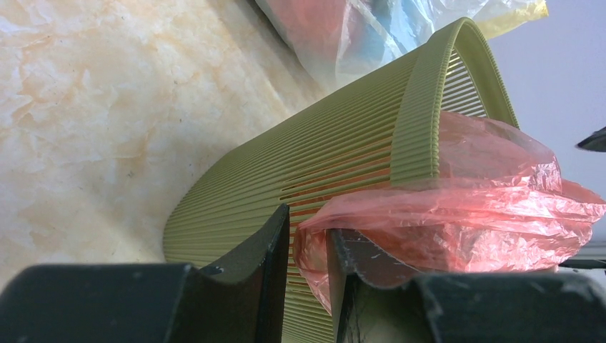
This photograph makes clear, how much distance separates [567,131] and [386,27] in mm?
525

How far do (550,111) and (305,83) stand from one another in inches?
20.64

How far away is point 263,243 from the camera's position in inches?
3.79

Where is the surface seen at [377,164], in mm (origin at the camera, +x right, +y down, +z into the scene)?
(35, -3, 156)

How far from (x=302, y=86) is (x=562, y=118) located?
55.4cm

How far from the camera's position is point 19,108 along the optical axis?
26.2 cm

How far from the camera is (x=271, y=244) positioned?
0.095 m

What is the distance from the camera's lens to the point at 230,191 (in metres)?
0.265

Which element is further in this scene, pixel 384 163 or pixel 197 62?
pixel 197 62

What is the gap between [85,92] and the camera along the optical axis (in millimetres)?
300

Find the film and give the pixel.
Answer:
(486, 207)

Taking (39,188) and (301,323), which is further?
(39,188)

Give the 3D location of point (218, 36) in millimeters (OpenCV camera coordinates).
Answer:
(-126, -190, 431)

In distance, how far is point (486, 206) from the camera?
136 mm

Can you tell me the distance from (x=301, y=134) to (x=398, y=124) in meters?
0.086

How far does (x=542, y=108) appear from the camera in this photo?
65.0 centimetres

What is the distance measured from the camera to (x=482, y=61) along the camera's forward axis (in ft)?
0.857

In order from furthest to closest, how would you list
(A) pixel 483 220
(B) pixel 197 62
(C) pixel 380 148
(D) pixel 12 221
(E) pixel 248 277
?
1. (B) pixel 197 62
2. (D) pixel 12 221
3. (C) pixel 380 148
4. (A) pixel 483 220
5. (E) pixel 248 277
